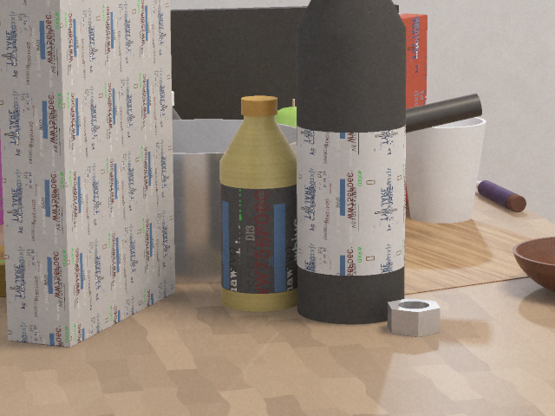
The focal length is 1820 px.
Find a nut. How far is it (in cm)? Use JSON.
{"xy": [414, 317], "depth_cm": 142.1}
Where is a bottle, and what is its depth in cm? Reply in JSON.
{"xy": [258, 213], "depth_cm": 148.3}
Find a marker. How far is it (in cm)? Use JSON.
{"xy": [501, 196], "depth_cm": 191.7}
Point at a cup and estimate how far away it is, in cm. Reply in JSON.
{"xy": [443, 171], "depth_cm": 182.2}
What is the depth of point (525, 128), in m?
4.71
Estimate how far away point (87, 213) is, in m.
1.41
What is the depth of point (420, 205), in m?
1.84
